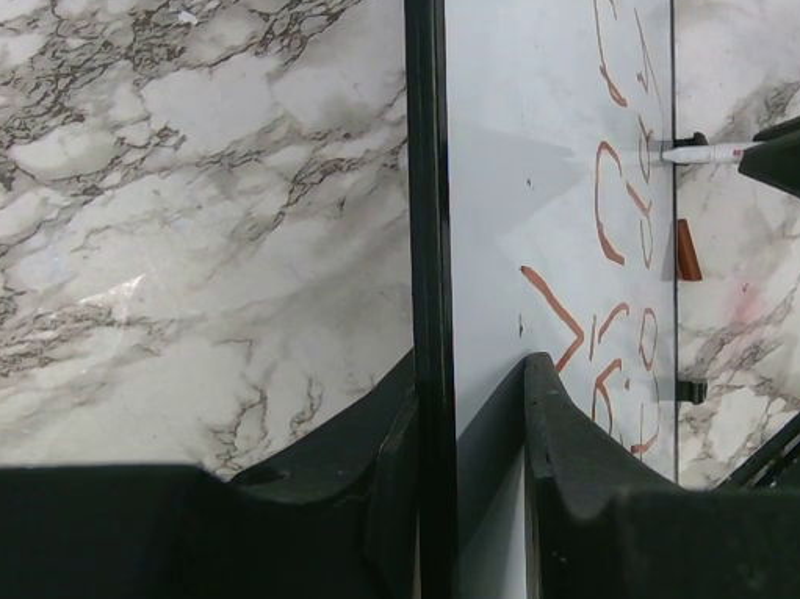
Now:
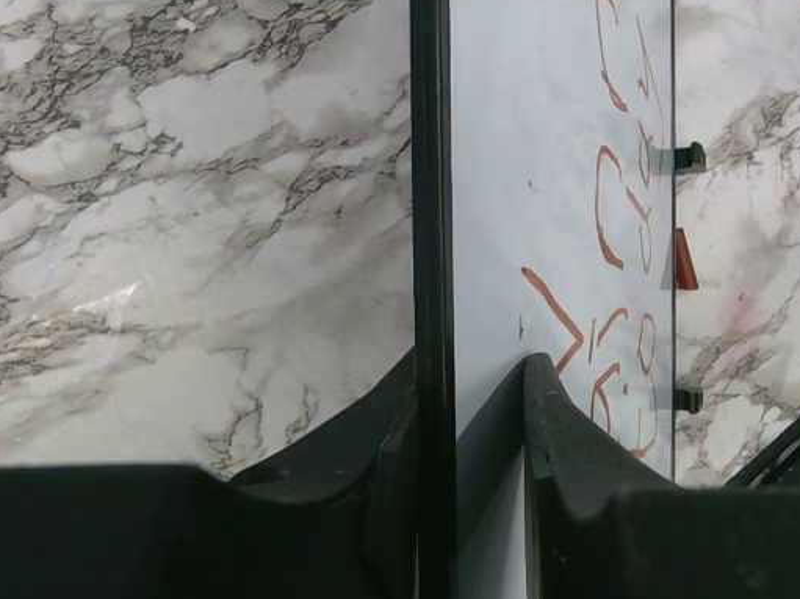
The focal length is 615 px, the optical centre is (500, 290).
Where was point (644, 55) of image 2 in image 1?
[645, 44]
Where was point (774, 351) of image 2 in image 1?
[778, 342]
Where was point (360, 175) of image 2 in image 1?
[363, 168]
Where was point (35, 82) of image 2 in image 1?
[39, 76]
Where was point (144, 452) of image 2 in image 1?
[151, 444]
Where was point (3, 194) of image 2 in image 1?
[9, 188]
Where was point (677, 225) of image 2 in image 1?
[678, 217]
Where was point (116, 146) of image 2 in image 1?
[120, 139]
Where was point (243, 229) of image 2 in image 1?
[247, 221]
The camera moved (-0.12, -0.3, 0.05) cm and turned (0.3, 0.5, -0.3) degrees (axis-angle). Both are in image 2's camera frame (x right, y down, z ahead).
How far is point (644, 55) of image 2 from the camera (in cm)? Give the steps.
Same point in image 1: (645, 44)
Lens distortion: small
Corrected for the turn = (645, 44) rotated by (-0.3, -0.5, 0.3) degrees = (640, 49)
Shift in y = 49 − 55 = -6 px, too small to triangulate
Estimated depth ≈ 28.8 cm
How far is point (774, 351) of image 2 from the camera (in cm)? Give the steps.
Same point in image 1: (778, 342)
Lens distortion: small
Corrected for the turn = (778, 342) rotated by (-0.3, -0.5, 0.3) degrees = (771, 346)
Shift in y = 346 − 351 = -5 px, too small to triangulate
Estimated depth ≈ 43.9 cm
